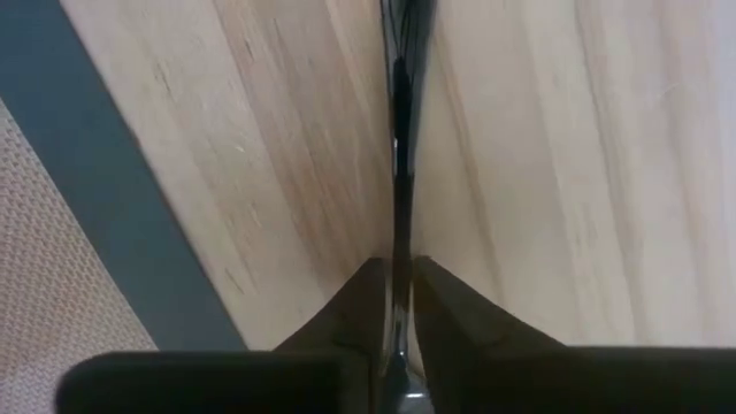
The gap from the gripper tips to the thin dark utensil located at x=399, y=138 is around 4.0 centimeters.
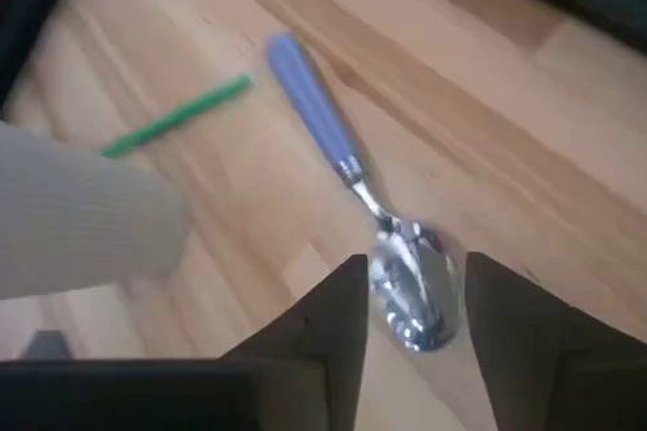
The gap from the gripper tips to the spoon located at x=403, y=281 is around 4.6 centimeters.
